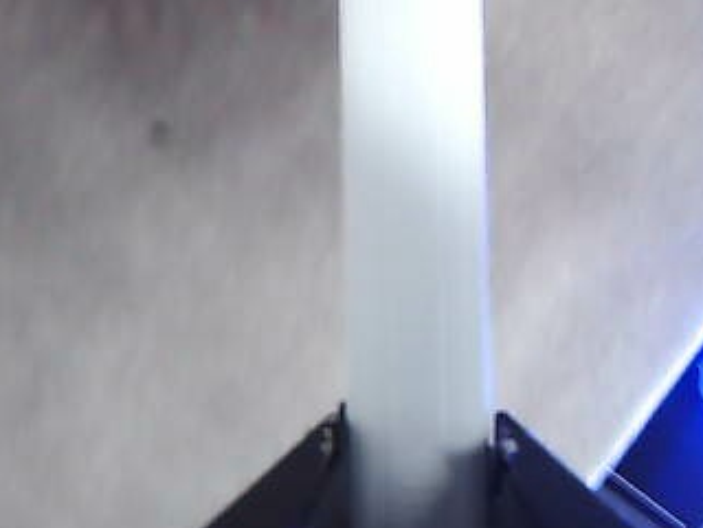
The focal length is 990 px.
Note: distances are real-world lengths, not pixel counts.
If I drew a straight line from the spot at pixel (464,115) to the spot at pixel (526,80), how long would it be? 15.5 cm
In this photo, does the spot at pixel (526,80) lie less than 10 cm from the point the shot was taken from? No
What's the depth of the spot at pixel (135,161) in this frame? 27.6 cm
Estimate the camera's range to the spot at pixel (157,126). 27.4 cm
